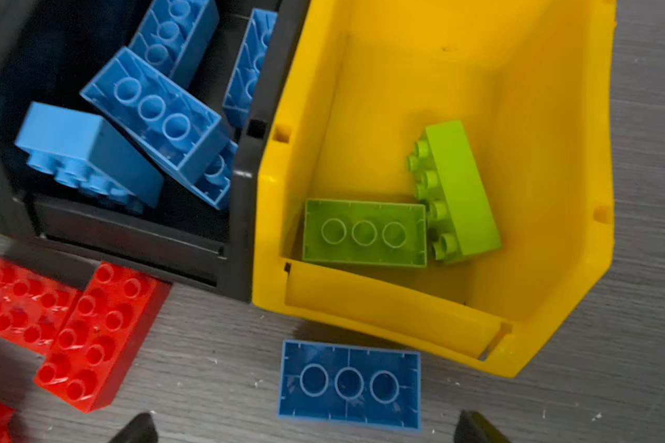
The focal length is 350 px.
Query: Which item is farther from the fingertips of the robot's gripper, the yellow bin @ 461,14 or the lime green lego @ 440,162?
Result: The yellow bin
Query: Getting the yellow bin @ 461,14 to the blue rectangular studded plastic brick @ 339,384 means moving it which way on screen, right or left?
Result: Left
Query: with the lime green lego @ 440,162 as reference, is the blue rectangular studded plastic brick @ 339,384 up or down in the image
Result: Down
